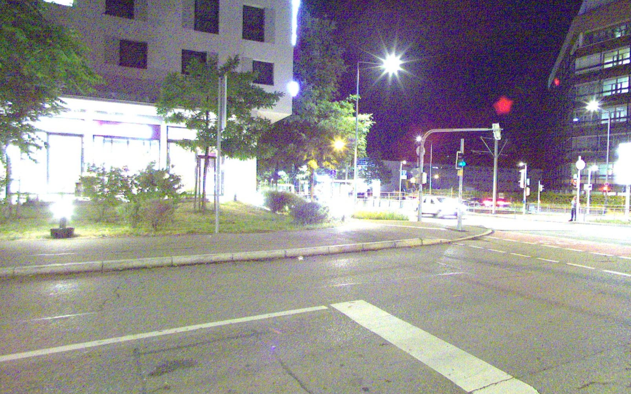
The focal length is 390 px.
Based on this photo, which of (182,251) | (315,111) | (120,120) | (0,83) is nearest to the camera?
(182,251)

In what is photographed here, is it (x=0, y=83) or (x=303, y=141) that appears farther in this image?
(x=303, y=141)

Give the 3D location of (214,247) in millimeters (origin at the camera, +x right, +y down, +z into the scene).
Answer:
(-2007, 964, 7845)

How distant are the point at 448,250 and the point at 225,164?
1469 cm

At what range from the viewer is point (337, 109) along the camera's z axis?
102ft

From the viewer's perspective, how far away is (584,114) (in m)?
55.2

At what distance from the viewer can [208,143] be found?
1471 cm

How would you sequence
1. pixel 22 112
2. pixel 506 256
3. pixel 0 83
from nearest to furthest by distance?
pixel 506 256 → pixel 0 83 → pixel 22 112

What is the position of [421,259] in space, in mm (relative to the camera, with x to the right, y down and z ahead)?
(2194, 1237, 7914)

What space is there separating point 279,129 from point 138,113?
16.7m

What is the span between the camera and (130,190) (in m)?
11.3

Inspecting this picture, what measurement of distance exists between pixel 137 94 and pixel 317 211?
985 cm

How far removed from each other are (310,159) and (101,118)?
585 inches

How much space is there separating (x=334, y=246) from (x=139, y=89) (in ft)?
50.0

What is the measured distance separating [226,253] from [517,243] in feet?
27.0

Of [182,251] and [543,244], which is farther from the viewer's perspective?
[543,244]

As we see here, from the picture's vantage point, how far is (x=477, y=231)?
44.5 ft

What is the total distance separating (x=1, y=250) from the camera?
6.82 m

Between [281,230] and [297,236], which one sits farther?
[281,230]

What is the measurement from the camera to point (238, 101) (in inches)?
566

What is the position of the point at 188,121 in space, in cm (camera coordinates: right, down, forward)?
(-427, -247, 1326)

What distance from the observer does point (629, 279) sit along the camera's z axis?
6431 millimetres

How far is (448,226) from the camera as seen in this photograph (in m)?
14.2
